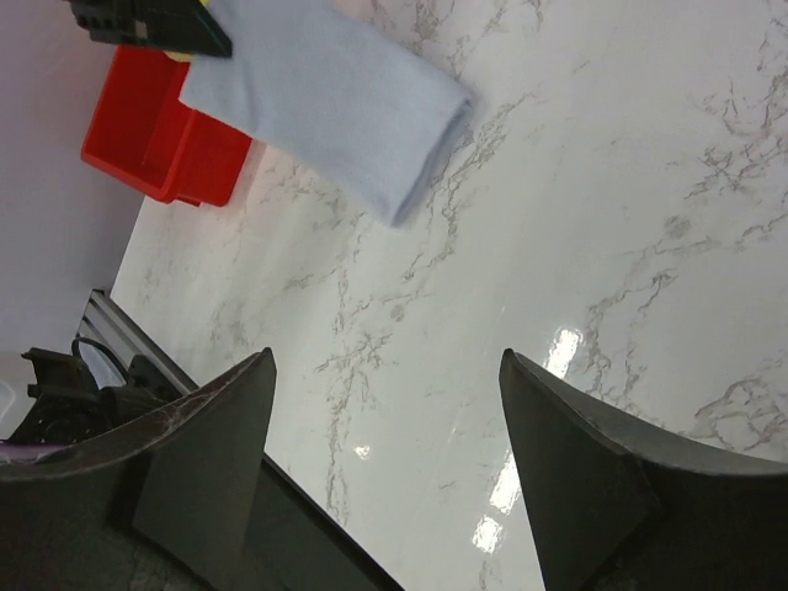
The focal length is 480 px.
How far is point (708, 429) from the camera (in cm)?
23.9
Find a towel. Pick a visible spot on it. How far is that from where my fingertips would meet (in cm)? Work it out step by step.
Where the fingertips would meet: pixel (385, 364), depth ≈ 14.9 cm
Towel: pixel (313, 83), depth ≈ 39.6 cm
Forward = object depth - fingertip depth = 39.6 - 14.9 = 24.7 cm
Right of the fingertips ≈ -6.3 cm
Down from the fingertips ≈ -19.7 cm
Total distance = √(forward² + right² + down²) = √(24.7² + (-6.3)² + (-19.7)²) = 32.2 cm
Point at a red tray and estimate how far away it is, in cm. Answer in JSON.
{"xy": [165, 148], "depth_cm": 67.0}
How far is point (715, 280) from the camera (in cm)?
24.9
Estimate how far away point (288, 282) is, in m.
0.458
